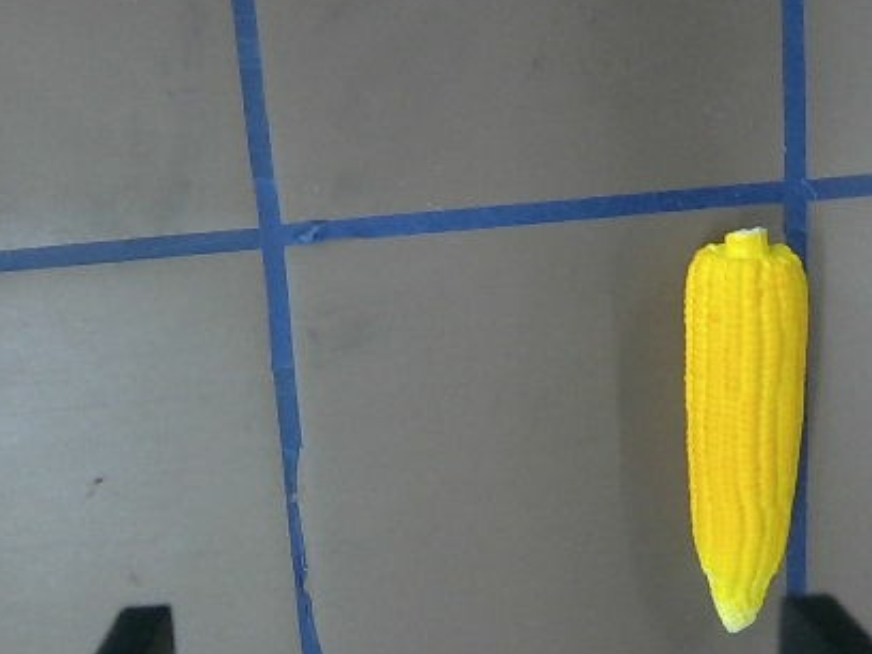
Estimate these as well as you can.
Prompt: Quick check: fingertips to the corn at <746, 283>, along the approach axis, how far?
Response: 255mm.

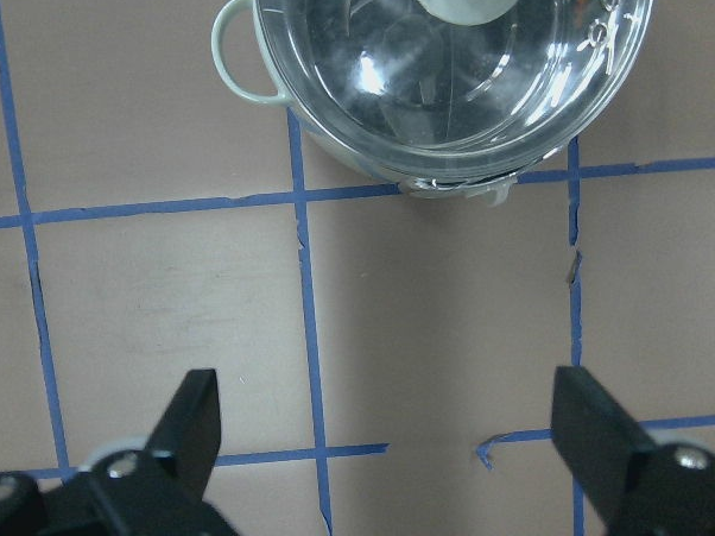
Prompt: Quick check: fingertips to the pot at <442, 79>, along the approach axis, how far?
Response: 312mm.

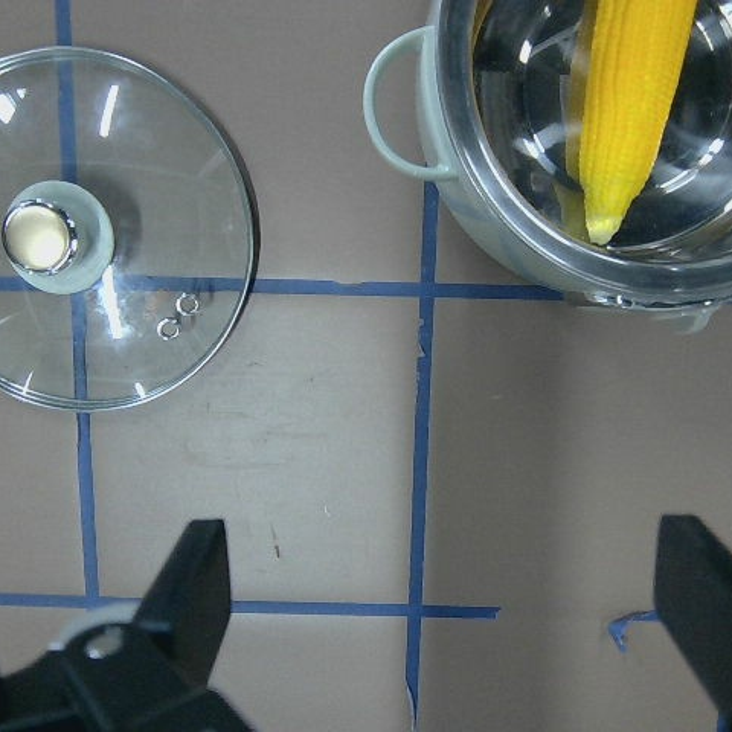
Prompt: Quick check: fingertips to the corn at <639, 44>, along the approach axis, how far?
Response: 244mm.

